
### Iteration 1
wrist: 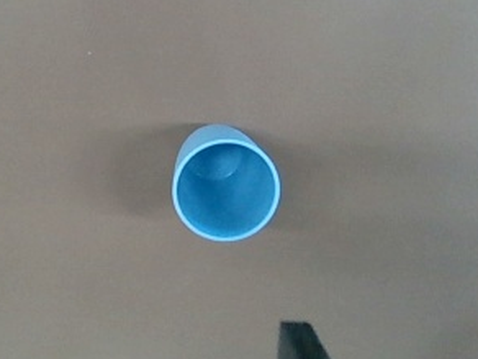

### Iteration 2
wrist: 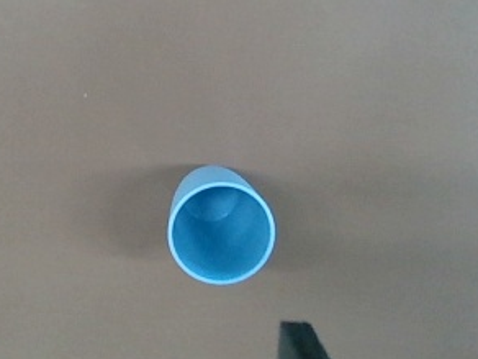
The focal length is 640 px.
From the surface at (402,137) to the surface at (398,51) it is 7.5 centimeters.
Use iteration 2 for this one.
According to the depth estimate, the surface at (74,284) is 58.1 centimeters from the camera.
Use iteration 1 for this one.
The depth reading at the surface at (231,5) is 53.1 centimeters.
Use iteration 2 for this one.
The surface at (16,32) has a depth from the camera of 51.5 centimeters.
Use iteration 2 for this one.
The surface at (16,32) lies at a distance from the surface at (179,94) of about 15.1 centimeters.
